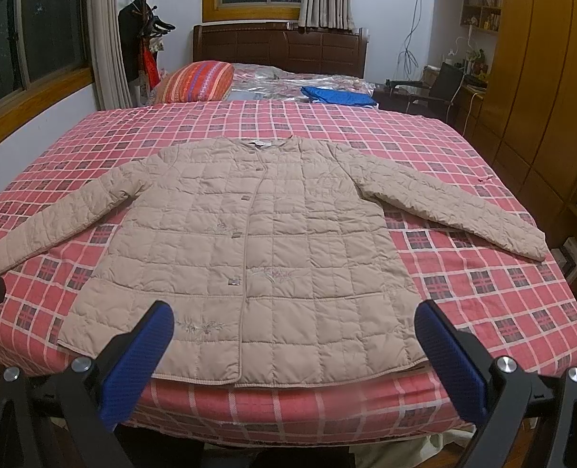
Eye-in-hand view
If I'm looking through this camera, how far away is the beige quilted jacket at (245, 254)?
Answer:
about 43.6 cm
I want the depth gap: how far behind the point at (219, 107) is the point at (418, 51)?
Answer:
about 153.1 cm
Need depth of the point at (295, 215) from the camera.
Answer:
about 49.7 cm
How far would I have to move to get from the beige quilted jacket at (245, 254) to the point at (190, 50) in a straight line?
Answer:
about 311.4 cm
The point at (190, 50) — depth?
Answer:
about 258.5 cm
distance from camera to the point at (356, 8)?
Answer:
about 224.1 cm
how far is it the point at (418, 51) to the point at (335, 374)
Answer:
about 333.0 cm
Need depth of the point at (143, 153) from the camera.
Answer:
about 69.1 cm
